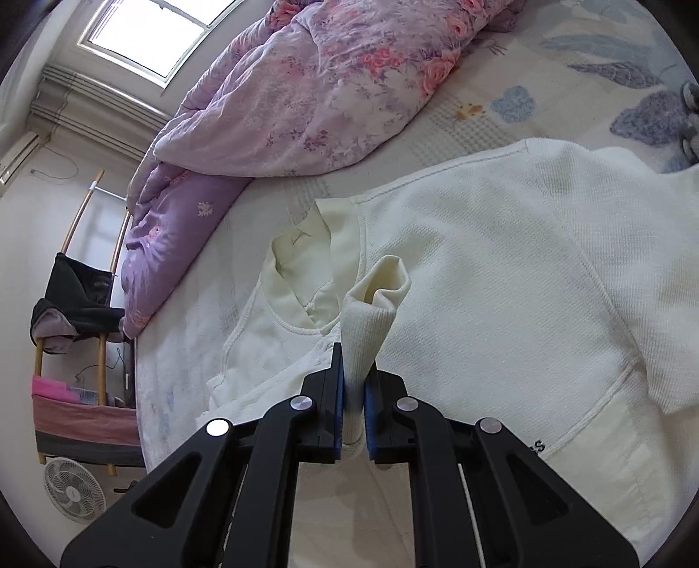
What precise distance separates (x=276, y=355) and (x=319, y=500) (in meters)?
0.176

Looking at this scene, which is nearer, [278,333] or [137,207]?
[278,333]

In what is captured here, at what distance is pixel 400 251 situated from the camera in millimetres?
240

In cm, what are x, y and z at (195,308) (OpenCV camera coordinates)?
(-32.1, 4.8, 50.2)

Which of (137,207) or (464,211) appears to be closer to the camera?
(464,211)

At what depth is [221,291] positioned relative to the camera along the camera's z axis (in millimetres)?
449

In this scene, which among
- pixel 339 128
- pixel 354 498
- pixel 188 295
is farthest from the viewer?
pixel 188 295

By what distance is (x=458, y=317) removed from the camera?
0.649 ft

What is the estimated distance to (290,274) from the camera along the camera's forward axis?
0.328m

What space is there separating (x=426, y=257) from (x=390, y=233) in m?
0.045

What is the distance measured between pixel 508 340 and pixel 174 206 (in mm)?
696

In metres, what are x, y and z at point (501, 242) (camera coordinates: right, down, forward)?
(0.122, -0.035, 0.190)

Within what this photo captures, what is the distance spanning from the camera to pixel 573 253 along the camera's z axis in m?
0.150

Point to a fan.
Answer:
(74,489)

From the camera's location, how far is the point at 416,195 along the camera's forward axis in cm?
24.5

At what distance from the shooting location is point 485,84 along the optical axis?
23.4 cm

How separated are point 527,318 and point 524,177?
0.392ft

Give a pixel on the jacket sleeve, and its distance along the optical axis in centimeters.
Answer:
(371, 314), 8.5 centimeters

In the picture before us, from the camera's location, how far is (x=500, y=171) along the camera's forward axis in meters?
0.199
